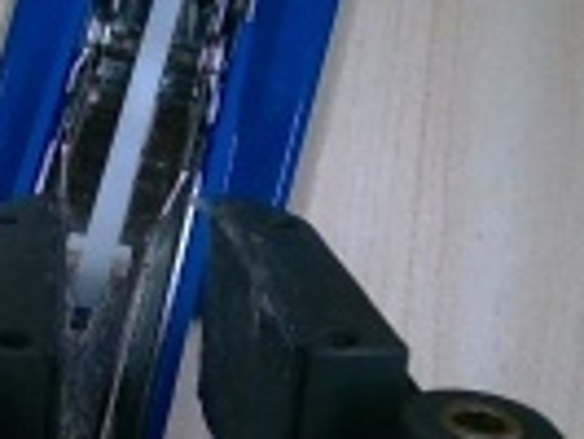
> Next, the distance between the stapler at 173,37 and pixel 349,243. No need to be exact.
2 inches.
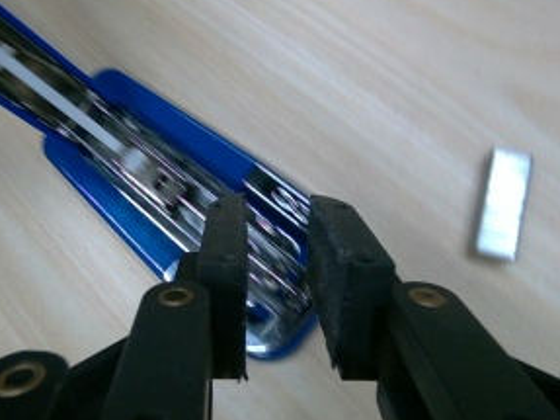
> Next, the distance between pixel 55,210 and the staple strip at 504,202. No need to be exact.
7 inches.
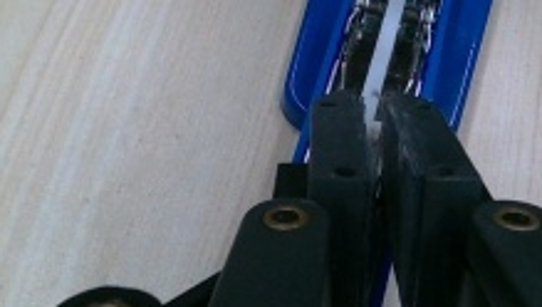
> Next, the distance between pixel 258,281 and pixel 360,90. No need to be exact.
2 inches.
